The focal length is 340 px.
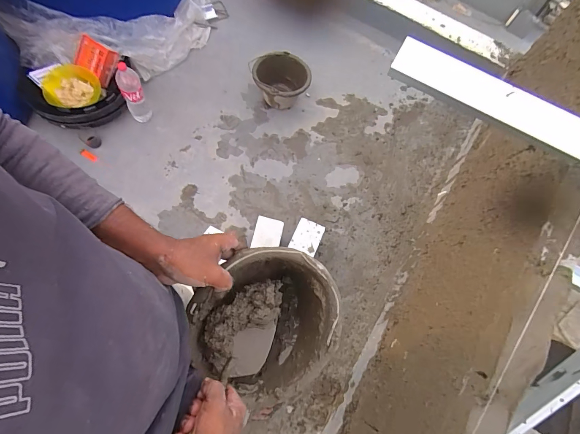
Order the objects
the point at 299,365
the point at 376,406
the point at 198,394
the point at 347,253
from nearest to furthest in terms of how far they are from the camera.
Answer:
the point at 198,394 < the point at 299,365 < the point at 376,406 < the point at 347,253

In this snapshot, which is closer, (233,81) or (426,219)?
(426,219)

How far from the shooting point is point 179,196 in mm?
1401

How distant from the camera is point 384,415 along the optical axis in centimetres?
88.2

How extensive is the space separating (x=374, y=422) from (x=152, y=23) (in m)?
1.845

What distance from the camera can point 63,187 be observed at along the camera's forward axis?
373 millimetres

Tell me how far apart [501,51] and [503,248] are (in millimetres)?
1253

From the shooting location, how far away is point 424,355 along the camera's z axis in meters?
0.869

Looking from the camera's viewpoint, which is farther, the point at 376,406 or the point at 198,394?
the point at 376,406

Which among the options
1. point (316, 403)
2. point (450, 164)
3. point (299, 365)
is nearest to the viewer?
point (299, 365)

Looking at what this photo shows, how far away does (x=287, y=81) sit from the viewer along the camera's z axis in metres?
1.555

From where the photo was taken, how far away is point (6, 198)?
225mm

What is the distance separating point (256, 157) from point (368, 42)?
0.866m

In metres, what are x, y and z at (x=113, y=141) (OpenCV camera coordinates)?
(-0.740, -0.316, 1.405)

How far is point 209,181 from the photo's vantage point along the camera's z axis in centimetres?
144.7

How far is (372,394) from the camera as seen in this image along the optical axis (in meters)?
1.001

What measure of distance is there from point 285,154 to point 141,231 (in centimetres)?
116.0

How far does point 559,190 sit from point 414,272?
580mm

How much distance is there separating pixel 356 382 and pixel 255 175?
0.896 metres

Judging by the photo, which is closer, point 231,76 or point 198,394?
point 198,394

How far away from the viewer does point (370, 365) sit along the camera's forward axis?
109.1cm

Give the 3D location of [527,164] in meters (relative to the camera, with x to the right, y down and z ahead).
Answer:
(0.663, -0.148, 0.932)

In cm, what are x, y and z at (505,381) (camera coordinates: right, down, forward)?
(40.8, 31.2, 63.5)
